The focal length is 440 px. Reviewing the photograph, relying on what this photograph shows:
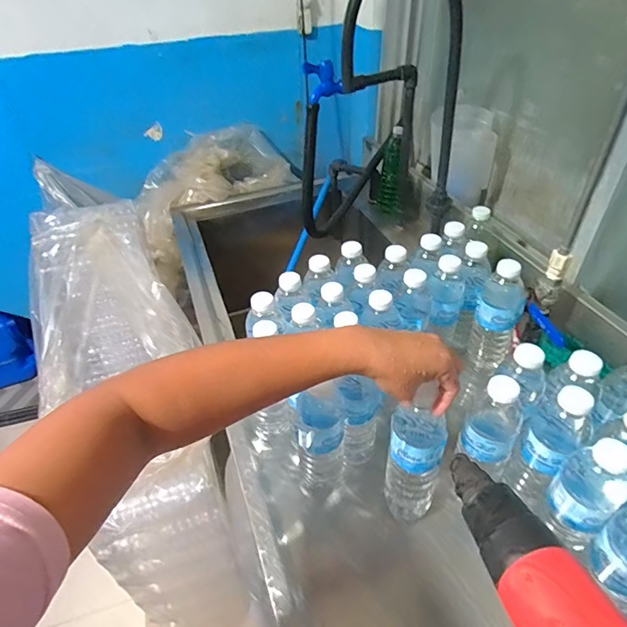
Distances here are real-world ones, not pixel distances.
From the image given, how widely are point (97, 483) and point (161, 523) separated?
1.718ft

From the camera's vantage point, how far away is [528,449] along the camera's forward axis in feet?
1.712

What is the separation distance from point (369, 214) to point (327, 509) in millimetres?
855

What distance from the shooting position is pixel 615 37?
0.688 m

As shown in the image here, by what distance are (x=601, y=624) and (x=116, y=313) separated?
0.933 meters

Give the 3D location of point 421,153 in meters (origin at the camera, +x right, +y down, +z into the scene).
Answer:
(0.323, -0.478, 1.314)

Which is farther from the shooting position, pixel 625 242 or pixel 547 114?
pixel 547 114

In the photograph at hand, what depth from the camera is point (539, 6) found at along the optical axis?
0.827 meters

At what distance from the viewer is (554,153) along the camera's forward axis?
865 mm

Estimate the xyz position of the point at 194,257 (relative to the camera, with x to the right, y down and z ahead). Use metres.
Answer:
(-0.293, -0.139, 1.085)

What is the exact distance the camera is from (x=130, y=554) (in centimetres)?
76.7

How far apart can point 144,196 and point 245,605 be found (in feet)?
3.766

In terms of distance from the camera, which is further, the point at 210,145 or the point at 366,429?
the point at 210,145

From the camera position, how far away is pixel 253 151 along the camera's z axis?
4.534 ft

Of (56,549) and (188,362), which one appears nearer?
(56,549)

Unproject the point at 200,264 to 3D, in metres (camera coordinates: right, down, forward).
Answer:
(-0.267, -0.117, 1.036)

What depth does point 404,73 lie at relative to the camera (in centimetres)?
86.7

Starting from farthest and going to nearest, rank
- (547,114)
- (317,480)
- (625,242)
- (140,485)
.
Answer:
(547,114)
(625,242)
(140,485)
(317,480)

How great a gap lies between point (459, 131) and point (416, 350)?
32.11 inches

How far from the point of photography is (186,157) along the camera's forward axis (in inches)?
52.33

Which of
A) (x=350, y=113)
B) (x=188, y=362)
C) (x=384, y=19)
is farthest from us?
(x=350, y=113)

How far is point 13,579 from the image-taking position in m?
0.213

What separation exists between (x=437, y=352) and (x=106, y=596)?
4.737ft
